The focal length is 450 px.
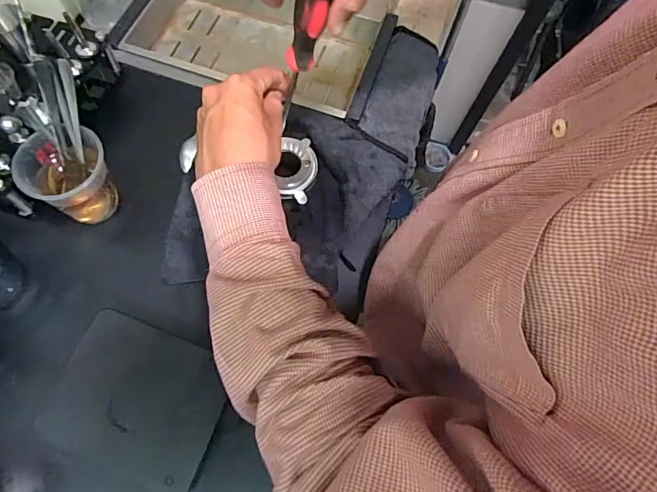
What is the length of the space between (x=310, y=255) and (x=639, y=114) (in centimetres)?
35.5

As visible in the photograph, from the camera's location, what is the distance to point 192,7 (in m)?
0.704

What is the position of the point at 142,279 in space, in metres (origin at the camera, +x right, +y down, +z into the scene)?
(-0.208, 0.037, 0.497)

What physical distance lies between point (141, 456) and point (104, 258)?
0.704 feet

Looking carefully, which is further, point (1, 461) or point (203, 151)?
point (1, 461)

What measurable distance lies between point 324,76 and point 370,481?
581mm

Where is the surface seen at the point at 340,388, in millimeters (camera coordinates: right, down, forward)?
(6, 89, 294)

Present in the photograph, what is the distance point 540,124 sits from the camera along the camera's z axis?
1.003ft

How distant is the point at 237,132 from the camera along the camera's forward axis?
34.9 centimetres

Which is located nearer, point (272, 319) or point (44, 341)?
point (272, 319)

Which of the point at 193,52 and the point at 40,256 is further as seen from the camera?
the point at 193,52

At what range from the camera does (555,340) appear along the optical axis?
0.220m

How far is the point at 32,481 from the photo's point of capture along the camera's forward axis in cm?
42.6

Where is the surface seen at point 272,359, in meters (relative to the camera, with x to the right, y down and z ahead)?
(-0.036, 0.071, 0.294)

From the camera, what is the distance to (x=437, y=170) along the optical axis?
1698mm

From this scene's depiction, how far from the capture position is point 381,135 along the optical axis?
23.38 inches

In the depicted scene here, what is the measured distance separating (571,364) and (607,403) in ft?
0.075

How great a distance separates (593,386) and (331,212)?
36.7 cm

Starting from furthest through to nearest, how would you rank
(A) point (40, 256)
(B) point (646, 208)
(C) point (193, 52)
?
(C) point (193, 52) → (A) point (40, 256) → (B) point (646, 208)

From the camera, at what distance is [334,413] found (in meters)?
0.284

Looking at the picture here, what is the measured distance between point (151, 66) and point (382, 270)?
429 mm

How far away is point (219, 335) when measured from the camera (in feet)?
1.015

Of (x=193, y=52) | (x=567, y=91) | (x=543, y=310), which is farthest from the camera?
(x=193, y=52)
